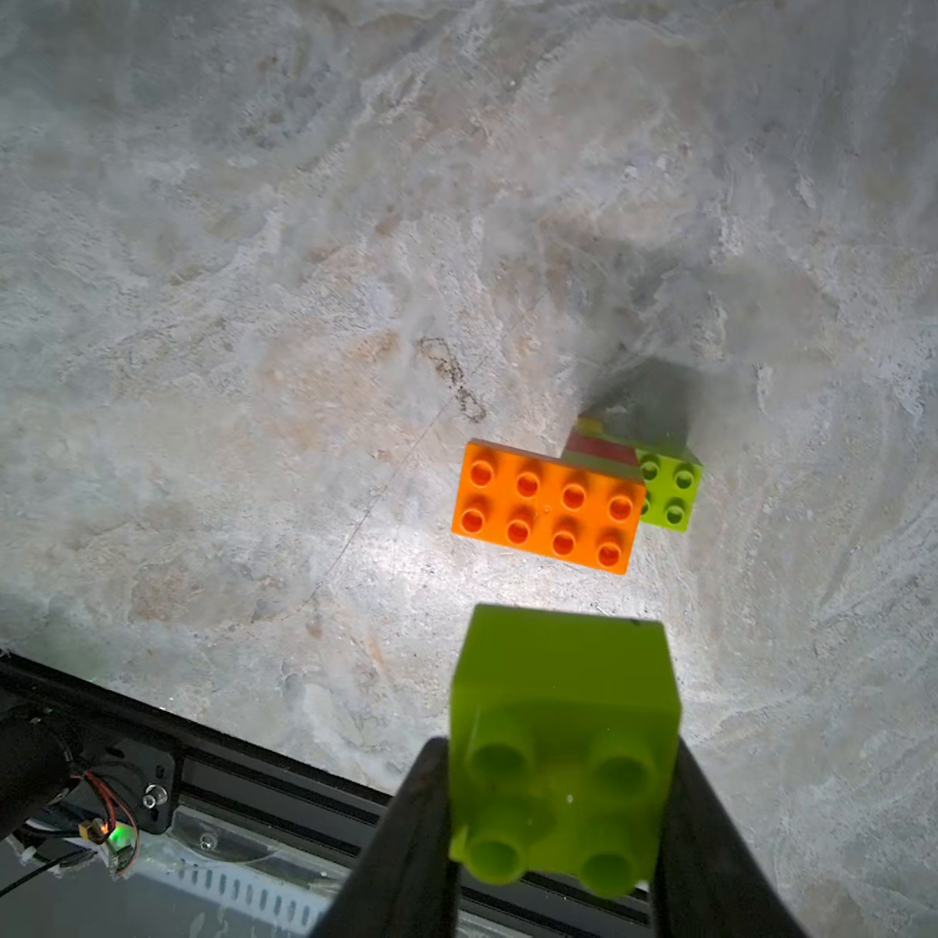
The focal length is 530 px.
Q1. For my lab report, what is the width of the long orange head brick seen at (546, 507)? I need it in mm. Digits only.
A1. 34

Q2. how long is the thing, the long orange head brick seen at (546, 507)
I need it in mm. Digits only.
A2. 67

Q3. Where along the depth axis is the long orange head brick seen at (546, 507), counting from the camera? I need it in mm. Digits only.
A3. 194

Q4. Which one is more in the foreground, the green body brick seen at (668, 492) or the lime green brick seen at (562, 689)?
A4. lime green brick

